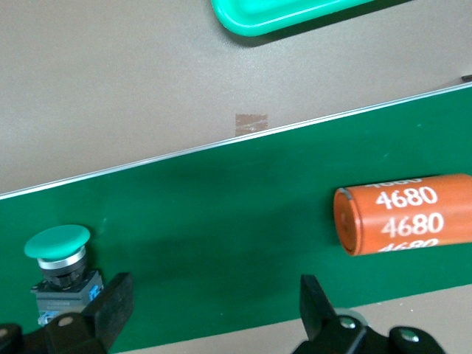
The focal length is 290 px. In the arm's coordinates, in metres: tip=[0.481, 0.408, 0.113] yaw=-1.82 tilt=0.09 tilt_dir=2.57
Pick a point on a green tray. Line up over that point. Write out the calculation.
Green tray: pixel (217, 228)
Where the gripper would land: (224, 246)
Error right in the picture ~ -0.005 m
Error up in the picture ~ 0.014 m
Picture right, in the arm's axes = (cos(yaw), sin(yaw)) = (cos(-1.82), sin(-1.82)) = (-0.247, -0.969)
Picture up, in the arm's axes = (-sin(yaw), cos(yaw)) = (0.969, -0.247)
Move = error right * picture right + error up * picture up = -0.005 * (-0.247, -0.969) + 0.014 * (0.969, -0.247) = (0.015, 0.001) m
Goal = tip + move = (0.481, 0.408) + (0.015, 0.001) = (0.496, 0.409) m
Length of the move = sqrt(0.015**2 + 0.001**2) = 0.015 m
Lined up before moving (within 0.02 m)? 0.015 < 0.02, so yes
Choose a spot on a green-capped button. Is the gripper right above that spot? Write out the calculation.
Green-capped button: pixel (57, 243)
Where the gripper would land: (224, 246)
Error right in the picture ~ -0.110 m
Error up in the picture ~ 0.012 m
Picture right, in the arm's axes = (cos(yaw), sin(yaw)) = (cos(-1.82), sin(-1.82)) = (-0.247, -0.969)
Picture up, in the arm's axes = (-sin(yaw), cos(yaw)) = (0.969, -0.247)
Move = error right * picture right + error up * picture up = -0.110 * (-0.247, -0.969) + 0.012 * (0.969, -0.247) = (0.039, 0.104) m
Goal = tip + move = (0.481, 0.408) + (0.039, 0.104) = (0.520, 0.512) m
Length of the move = sqrt(0.039**2 + 0.104**2) = 0.111 m
Lined up (within 0.02 m)? 0.111 >= 0.02, so no
